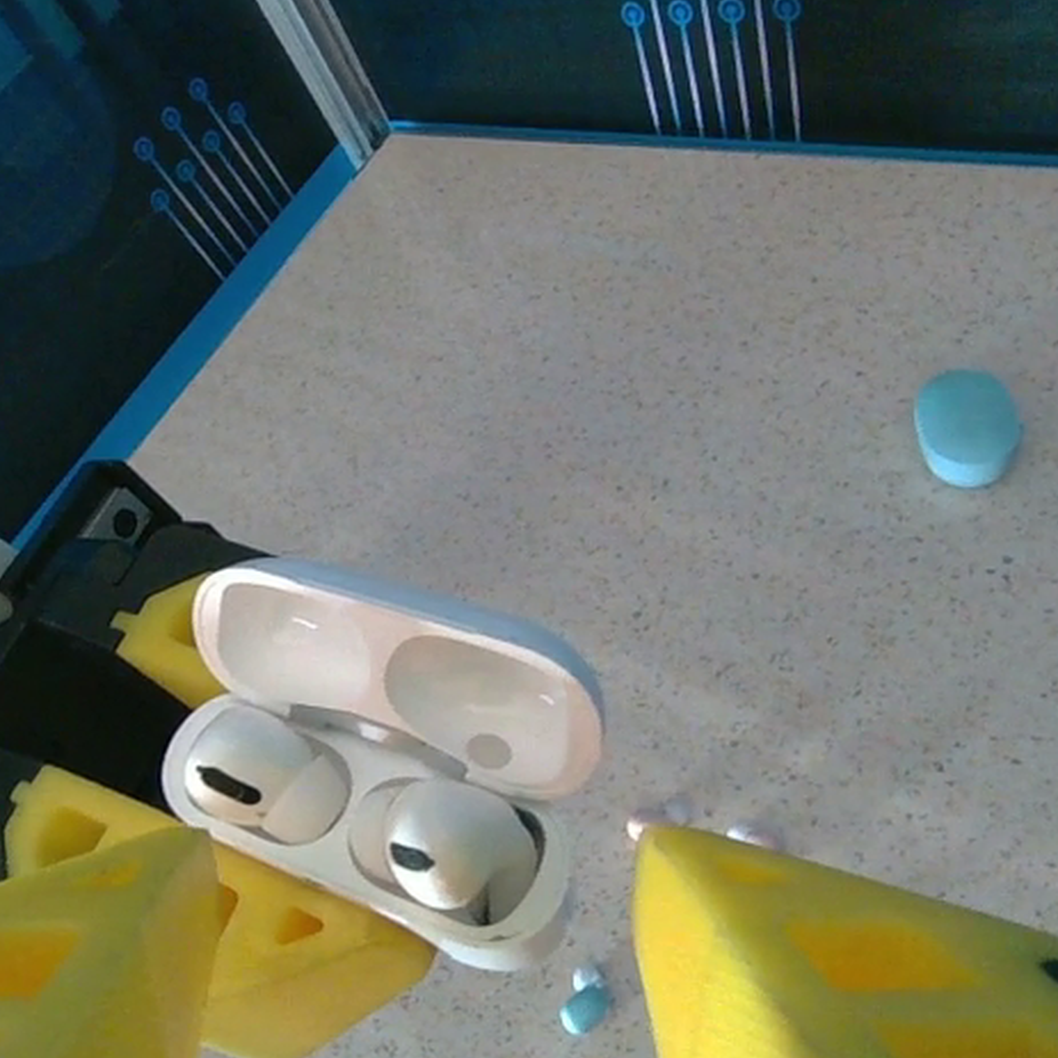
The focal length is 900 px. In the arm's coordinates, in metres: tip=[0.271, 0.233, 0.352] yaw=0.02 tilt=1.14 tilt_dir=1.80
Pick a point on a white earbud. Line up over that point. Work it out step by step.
White earbud: at (460, 848)
Where the gripper would land: (485, 912)
Error right in the image ≈ -0.001 m
Error up in the image ≈ 0.006 m
Image right, in the arm's axes = (cos(yaw), sin(yaw)) = (cos(0.02), sin(0.02)) = (1.000, 0.020)
Image up, in the arm's axes = (-sin(yaw), cos(yaw)) = (-0.020, 1.000)
Move = error right · image right + error up · image up = -0.001 · (1.000, 0.020) + 0.006 · (-0.020, 1.000) = (-0.001, 0.006) m
New position = tip + move = (0.271, 0.233) + (-0.001, 0.006) = (0.270, 0.239) m
Distance to move = √((-0.001)² + 0.006²) = 0.006 m
Lined up before the move (within 0.02 m)? 0.006 < 0.02, so yes
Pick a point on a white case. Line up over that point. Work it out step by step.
White case: at (414, 684)
Where the gripper would land: (485, 912)
Error right in the image ≈ -0.004 m
Error up in the image ≈ 0.027 m
Image right, in the arm's axes = (cos(yaw), sin(yaw)) = (cos(0.02), sin(0.02)) = (1.000, 0.020)
Image up, in the arm's axes = (-sin(yaw), cos(yaw)) = (-0.020, 1.000)
Move = error right · image right + error up · image up = -0.004 · (1.000, 0.020) + 0.027 · (-0.020, 1.000) = (-0.005, 0.027) m
New position = tip + move = (0.271, 0.233) + (-0.005, 0.027) = (0.266, 0.260) m
Distance to move = √((-0.005)² + 0.027²) = 0.027 m
Lined up before the move (within 0.02 m)? 0.027 ≥ 0.02, so no
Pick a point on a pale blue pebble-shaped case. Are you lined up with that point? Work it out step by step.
Pale blue pebble-shaped case: at (967, 426)
Where the gripper would land: (485, 912)
Error right in the image ≈ 0.152 m
Error up in the image ≈ 0.269 m
Image right, in the arm's axes = (cos(yaw), sin(yaw)) = (cos(0.02), sin(0.02)) = (1.000, 0.020)
Image up, in the arm's axes = (-sin(yaw), cos(yaw)) = (-0.020, 1.000)
Move = error right · image right + error up · image up = 0.152 · (1.000, 0.020) + 0.269 · (-0.020, 1.000) = (0.147, 0.272) m
New position = tip + move = (0.271, 0.233) + (0.147, 0.272) = (0.418, 0.505) m
Distance to move = √(0.147² + 0.272²) = 0.309 m
Lined up (within 0.02 m)? 0.309 ≥ 0.02, so no
